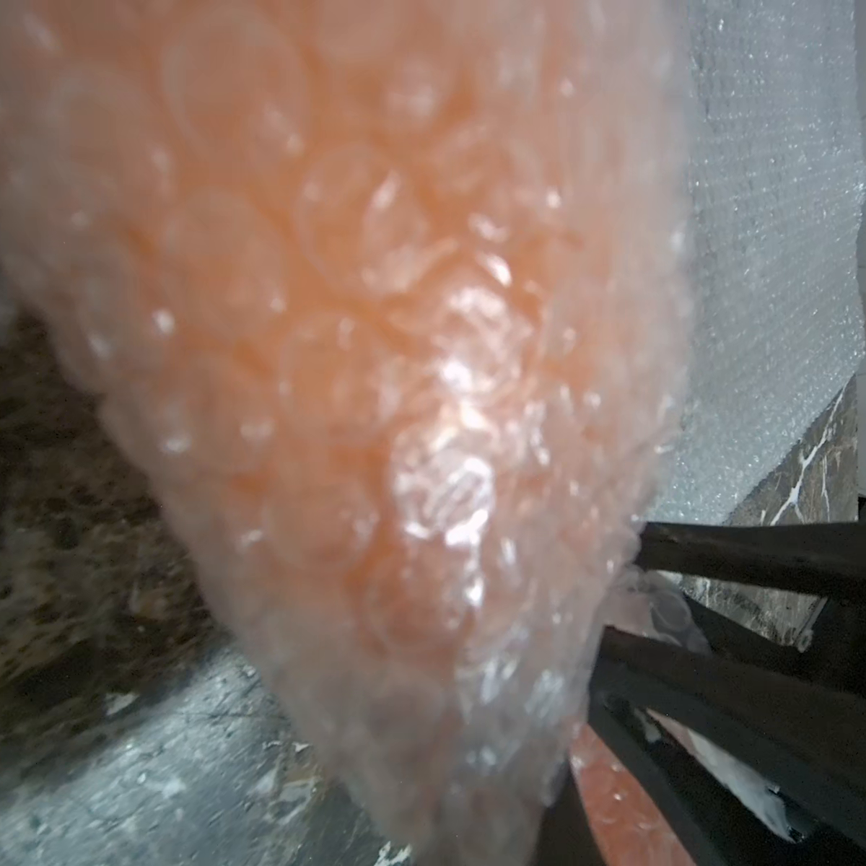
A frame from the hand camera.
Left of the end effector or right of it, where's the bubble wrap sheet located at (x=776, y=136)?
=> right
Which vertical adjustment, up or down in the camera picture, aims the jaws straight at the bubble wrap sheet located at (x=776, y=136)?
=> up
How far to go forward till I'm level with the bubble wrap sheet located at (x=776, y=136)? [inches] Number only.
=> 10.8
